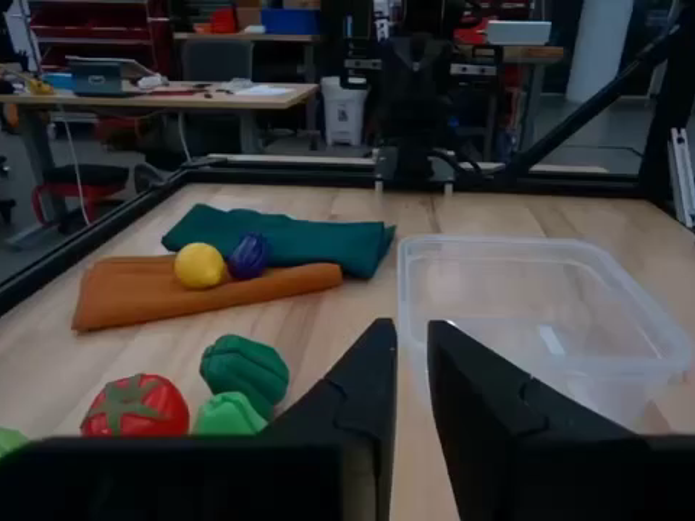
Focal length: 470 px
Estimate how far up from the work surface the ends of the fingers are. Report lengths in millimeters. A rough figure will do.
168 millimetres
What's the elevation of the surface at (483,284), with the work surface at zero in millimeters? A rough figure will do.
25 millimetres
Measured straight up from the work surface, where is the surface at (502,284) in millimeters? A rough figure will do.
26 millimetres
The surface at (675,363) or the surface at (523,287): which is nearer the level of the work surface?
The surface at (523,287)
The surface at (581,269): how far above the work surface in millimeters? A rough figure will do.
52 millimetres
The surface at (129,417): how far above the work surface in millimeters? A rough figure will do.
45 millimetres
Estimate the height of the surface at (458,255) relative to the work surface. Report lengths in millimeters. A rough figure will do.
55 millimetres
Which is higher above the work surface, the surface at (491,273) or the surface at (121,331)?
The surface at (491,273)
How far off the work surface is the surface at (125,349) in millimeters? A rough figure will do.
0 millimetres
